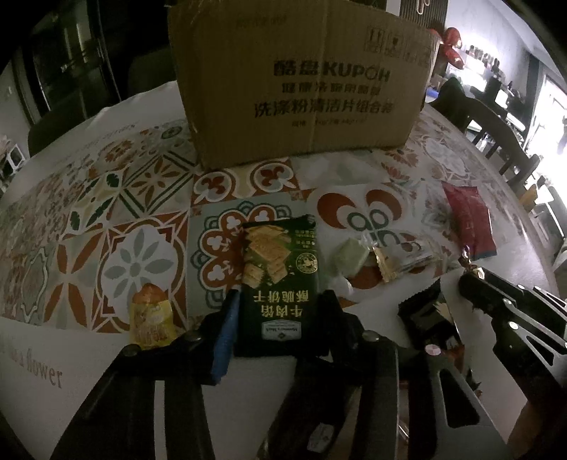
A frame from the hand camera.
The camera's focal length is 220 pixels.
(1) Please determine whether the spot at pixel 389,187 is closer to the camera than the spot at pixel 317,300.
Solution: No.
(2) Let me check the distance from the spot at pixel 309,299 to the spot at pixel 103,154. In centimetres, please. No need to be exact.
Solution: 34 centimetres.
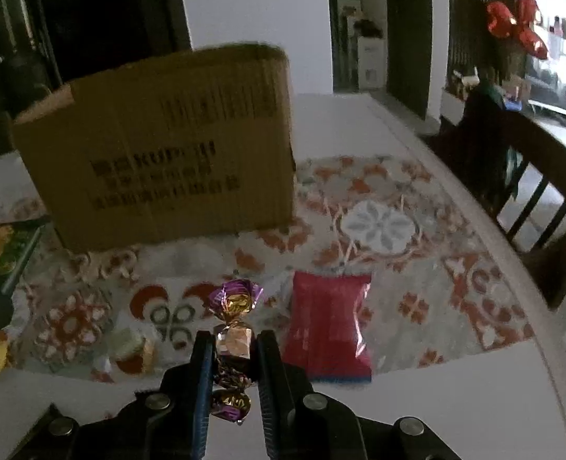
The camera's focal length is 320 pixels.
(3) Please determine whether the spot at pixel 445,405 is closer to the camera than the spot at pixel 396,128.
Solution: Yes.
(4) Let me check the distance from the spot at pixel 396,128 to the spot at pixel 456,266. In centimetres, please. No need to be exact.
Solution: 30 centimetres.
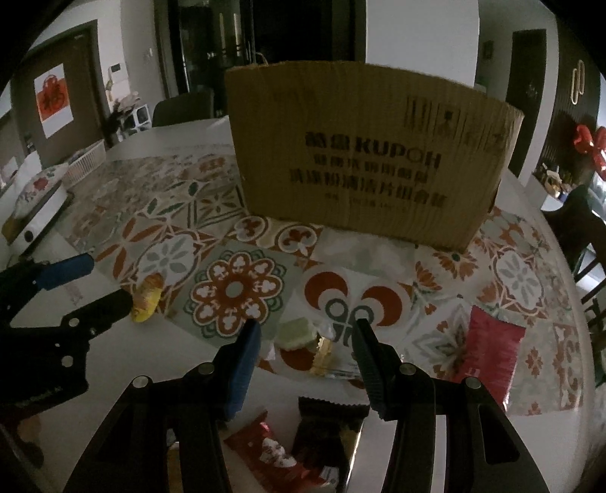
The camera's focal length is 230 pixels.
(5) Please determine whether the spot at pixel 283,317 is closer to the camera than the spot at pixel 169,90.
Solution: Yes.
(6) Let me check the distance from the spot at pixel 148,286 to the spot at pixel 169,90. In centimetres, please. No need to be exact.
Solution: 200 centimetres.
